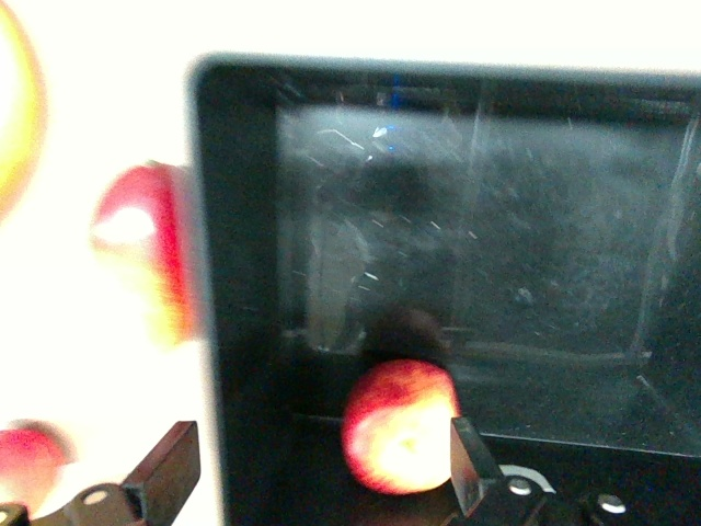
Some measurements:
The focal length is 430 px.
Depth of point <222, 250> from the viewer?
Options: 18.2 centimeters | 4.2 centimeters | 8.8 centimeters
18.2 centimeters

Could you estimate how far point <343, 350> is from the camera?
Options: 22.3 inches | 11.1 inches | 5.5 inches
11.1 inches

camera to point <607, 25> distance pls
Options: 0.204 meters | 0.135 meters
0.204 meters

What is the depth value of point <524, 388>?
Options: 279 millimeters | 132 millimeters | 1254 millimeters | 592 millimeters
279 millimeters

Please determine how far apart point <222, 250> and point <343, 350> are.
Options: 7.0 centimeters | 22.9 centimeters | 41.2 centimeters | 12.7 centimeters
12.7 centimeters

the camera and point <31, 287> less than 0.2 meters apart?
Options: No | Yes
No

